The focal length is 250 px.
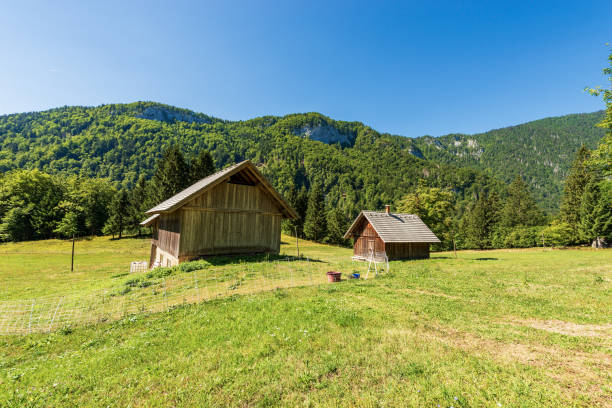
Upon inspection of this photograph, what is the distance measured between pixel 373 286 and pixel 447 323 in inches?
230

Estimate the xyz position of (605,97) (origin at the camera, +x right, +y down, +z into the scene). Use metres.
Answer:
(22.64, -8.05, 18.75)

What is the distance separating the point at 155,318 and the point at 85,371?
11.6 feet

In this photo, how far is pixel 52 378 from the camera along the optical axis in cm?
559

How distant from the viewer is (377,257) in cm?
3138

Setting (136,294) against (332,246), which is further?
(332,246)

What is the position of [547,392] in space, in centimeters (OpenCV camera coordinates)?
(433, 338, 445)

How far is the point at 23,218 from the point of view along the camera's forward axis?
64.4 m

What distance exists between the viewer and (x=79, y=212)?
69.9m

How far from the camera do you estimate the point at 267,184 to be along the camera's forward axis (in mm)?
20797

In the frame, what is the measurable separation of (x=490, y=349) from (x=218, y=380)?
6.57 meters

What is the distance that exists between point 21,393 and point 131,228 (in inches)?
2773

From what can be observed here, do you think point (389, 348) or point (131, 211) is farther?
point (131, 211)

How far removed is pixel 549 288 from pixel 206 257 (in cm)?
2172

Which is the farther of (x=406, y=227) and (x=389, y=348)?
(x=406, y=227)

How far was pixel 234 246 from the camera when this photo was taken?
2023 centimetres

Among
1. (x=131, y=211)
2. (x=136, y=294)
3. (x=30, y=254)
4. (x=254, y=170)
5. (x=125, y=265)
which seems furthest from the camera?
(x=131, y=211)

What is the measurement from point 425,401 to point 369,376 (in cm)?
117

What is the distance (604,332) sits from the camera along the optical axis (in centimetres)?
742

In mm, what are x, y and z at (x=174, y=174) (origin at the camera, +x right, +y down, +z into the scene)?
(-30613, -6867, 57750)

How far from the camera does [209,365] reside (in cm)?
571

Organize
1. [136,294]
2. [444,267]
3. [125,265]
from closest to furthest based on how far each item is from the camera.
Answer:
[136,294], [444,267], [125,265]

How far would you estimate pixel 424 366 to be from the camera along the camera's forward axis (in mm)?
5441
